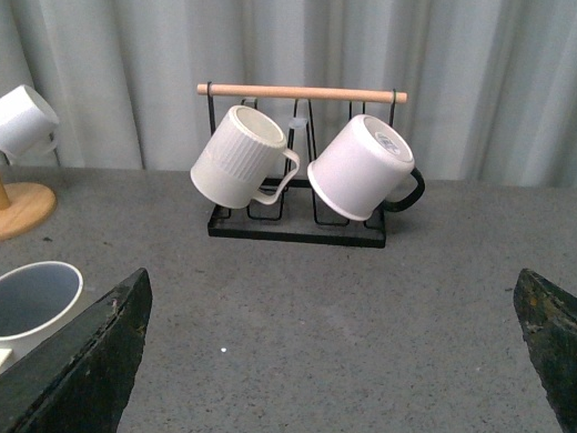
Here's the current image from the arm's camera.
Q: If I'm looking through this camera, how far away is the cup near (246,144)?
(A) 47.9 cm
(B) 71.9 cm
A: (A) 47.9 cm
Q: Which direction and how far sideways to align the fingertips with the cup near (246,144)?
(A) right by 5.4 cm
(B) left by 5.4 cm
A: (B) left by 5.4 cm
